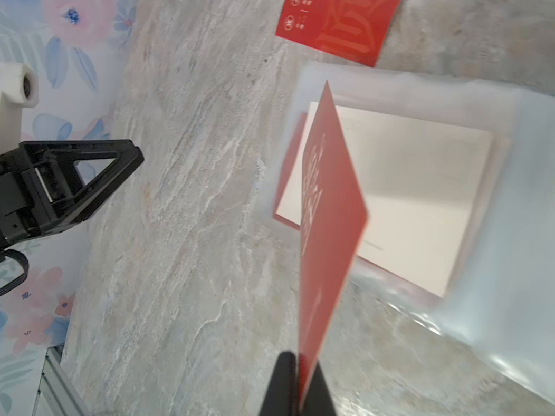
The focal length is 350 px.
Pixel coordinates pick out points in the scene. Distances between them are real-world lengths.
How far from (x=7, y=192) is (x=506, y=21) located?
0.374m

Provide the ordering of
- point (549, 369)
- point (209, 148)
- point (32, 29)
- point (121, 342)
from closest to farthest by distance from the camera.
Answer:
1. point (549, 369)
2. point (209, 148)
3. point (121, 342)
4. point (32, 29)

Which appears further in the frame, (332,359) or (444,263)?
(332,359)

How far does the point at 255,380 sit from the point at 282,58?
0.992ft

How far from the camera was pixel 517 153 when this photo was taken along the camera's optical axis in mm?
192

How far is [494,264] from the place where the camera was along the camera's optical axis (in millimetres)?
195

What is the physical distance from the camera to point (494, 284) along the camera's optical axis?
7.66 inches

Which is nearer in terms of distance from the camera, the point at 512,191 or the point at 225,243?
the point at 512,191

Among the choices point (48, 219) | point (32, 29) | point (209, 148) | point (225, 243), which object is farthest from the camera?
point (32, 29)

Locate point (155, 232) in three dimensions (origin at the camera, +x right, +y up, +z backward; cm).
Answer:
(-16.7, -2.9, -51.3)

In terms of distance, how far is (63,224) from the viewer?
29.8cm

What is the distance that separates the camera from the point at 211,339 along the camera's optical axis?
0.398 m

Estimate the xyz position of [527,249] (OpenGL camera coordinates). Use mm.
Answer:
(137, -21, -186)

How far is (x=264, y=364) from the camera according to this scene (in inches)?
13.43

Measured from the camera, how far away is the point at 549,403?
195 mm

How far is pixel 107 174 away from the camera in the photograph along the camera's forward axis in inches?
12.13

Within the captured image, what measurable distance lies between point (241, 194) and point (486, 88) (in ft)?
0.849

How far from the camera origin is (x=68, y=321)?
29.48 inches

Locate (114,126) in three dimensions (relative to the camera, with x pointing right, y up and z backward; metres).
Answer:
(-0.297, 0.143, -0.666)

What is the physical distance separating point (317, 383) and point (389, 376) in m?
0.202

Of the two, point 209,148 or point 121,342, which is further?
point 121,342

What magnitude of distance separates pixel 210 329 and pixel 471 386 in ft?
0.861

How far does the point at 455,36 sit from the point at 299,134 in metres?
0.152
